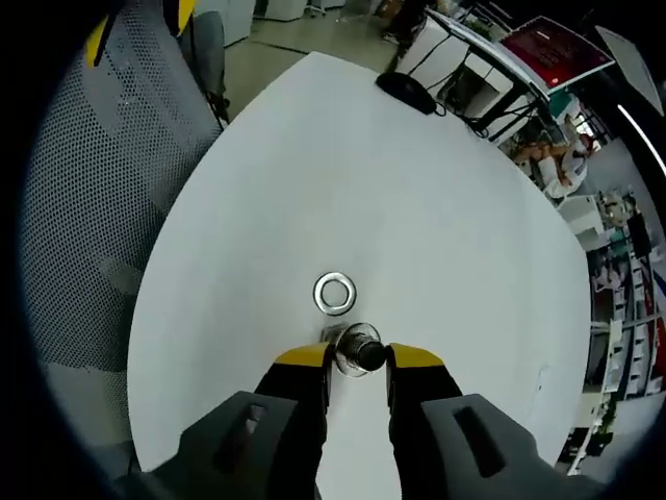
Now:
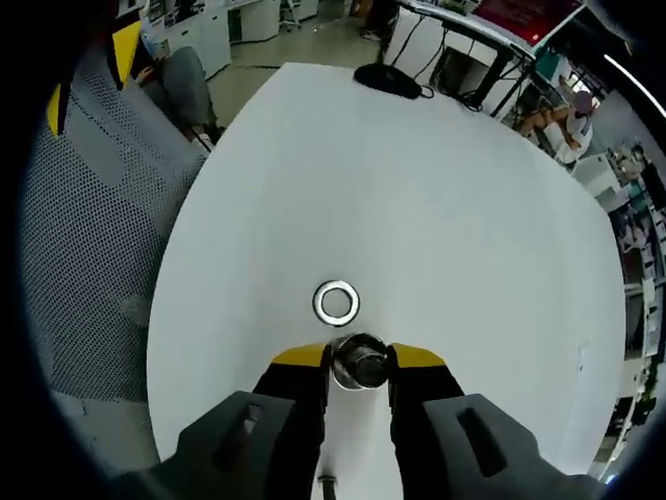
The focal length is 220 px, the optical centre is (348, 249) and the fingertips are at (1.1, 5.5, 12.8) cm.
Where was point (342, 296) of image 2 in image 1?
[340, 287]
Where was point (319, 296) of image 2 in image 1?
[320, 285]
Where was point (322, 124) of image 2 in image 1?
[340, 121]
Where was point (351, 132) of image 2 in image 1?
[366, 135]
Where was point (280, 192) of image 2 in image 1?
[293, 180]
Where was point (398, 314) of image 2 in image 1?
[390, 311]
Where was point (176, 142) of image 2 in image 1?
[198, 107]
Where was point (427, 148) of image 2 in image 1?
[432, 164]
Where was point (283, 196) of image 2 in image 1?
[295, 185]
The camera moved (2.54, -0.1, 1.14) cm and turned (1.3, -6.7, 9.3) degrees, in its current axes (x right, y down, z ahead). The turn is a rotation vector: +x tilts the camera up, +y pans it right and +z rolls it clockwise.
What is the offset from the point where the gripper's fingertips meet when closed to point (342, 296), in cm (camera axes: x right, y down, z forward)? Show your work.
Match in image 1: (340, 287)
Lens distortion: small
Corrected for the turn = (340, 287) rotated by (-1.3, 6.7, -9.3) degrees = (372, 291)
Parallax in x = 372 − 342 = 30 px
Pixels from centre = 372 − 348 = 24 px
Depth = (focal length × move right − pixels from centre × move ahead) ÷ parallax = (220 × 2.54 − 24 × 1.14) ÷ 30 = (558.8 − 27.36) ÷ 30 = 531.44 ÷ 30 = 17.7 cm
Right of the camera = (x − centre x) × depth ÷ focal length = (342 − 348) × 17.7 ÷ 220 = -0.5 cm
Down from the camera = (y − centre y) × depth ÷ focal length = (296 − 249) × 17.7 ÷ 220 = 3.8 cm
From the fingertips = (right, down, depth) − fingertips = (-0.5, 3.8, 17.7) − (1.1, 5.5, 12.8) = (-1.6, -1.7, 4.9) cm
Between the fingers? no
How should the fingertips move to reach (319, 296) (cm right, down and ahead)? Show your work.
Match in image 1: (320, 285)
Lens distortion: small
Corrected for the turn = (320, 285) rotated by (-1.3, 6.7, -9.3) degrees = (352, 292)
Parallax in x = 352 − 319 = 33 px
Pixels from centre = 352 − 348 = 4 px
Depth = (focal length × move right − pixels from centre × move ahead) ÷ parallax = (220 × 2.54 − 4 × 1.14) ÷ 33 = (558.8 − 4.56) ÷ 33 = 554.24 ÷ 33 = 16.8 cm
Right of the camera = (x − centre x) × depth ÷ focal length = (319 − 348) × 16.8 ÷ 220 = -2.2 cm
Down from the camera = (y − centre y) × depth ÷ focal length = (296 − 249) × 16.8 ÷ 220 = 3.6 cm
From the fingertips = (right, down, depth) − fingertips = (-2.2, 3.6, 16.8) − (1.1, 5.5, 12.8) = (-3.3, -1.9, 4.0) cm
Between the fingers? no
